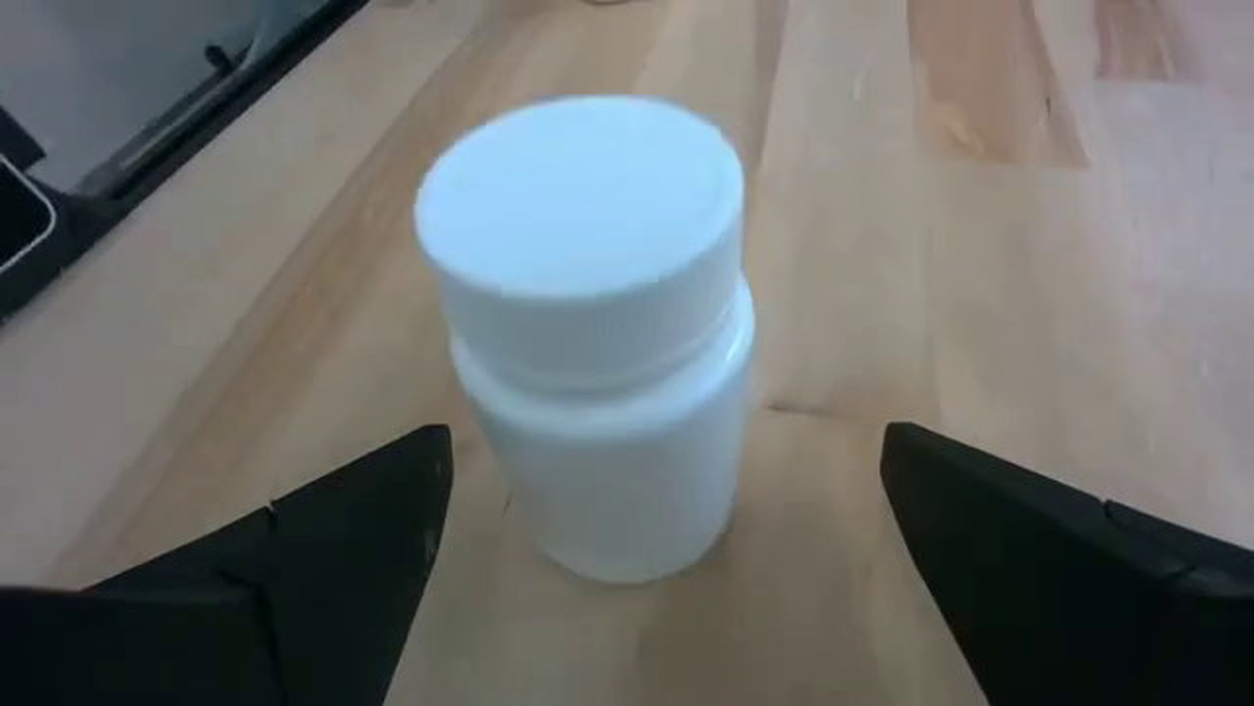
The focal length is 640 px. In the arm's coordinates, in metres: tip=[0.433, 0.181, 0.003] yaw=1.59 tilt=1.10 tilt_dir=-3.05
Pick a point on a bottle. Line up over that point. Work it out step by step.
Bottle: at (588, 334)
Spot straight below the gripper: (685, 456)
Gap right in the picture ≈ -0.007 m
Gap up in the picture ≈ -0.018 m (measured in the arm's xy plane; from this camera angle, the point appears above the landing spot)
Picture right, in the arm's axes = (cos(yaw), sin(yaw)) = (cos(1.59), sin(1.59)) = (-0.019, 1.000)
Picture up, in the arm's axes = (-sin(yaw), cos(yaw)) = (-1.000, -0.019)
Move = gap right × picture right + gap up × picture up = -0.007 × (-0.019, 1.000) + (-0.018) × (-1.000, -0.019) = (0.018, -0.007) m
Goal = tip + move = (0.433, 0.181) + (0.018, -0.007) = (0.451, 0.174) m
Length of the move = √(0.018² + (-0.007)²) = 0.019 m
Lined up before the move (within 0.02 m)? 0.019 < 0.02, so yes
